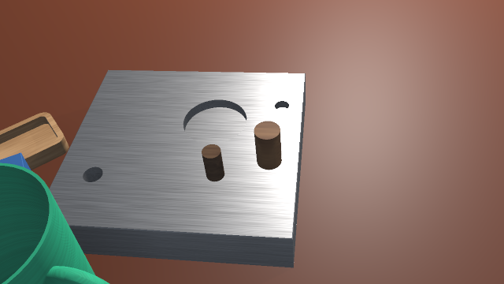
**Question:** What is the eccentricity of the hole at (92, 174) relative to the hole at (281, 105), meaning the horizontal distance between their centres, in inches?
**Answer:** 5 inches

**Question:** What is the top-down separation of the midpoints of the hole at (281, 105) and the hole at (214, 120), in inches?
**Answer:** 2 inches

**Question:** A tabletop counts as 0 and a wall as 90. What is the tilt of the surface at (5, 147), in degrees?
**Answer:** 0 deg

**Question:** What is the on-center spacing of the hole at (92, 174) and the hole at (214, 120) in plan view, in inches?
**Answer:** 3 inches

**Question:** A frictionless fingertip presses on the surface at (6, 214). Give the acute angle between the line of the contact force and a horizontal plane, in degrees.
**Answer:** 0 deg

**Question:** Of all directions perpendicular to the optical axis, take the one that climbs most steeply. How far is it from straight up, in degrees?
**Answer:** 45 deg

